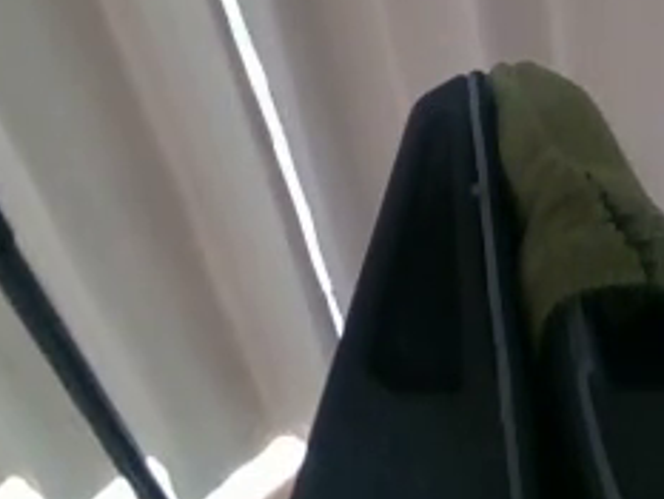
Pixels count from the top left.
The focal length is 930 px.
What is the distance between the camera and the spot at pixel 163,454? The distance from the camera to the spot at pixel 163,454 is 1183 millimeters.
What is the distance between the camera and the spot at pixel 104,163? The distance from the camera to the spot at pixel 104,163 is 903 millimeters.
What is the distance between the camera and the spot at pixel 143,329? The distance from the camera to the spot at pixel 143,329 is 1044 millimeters.
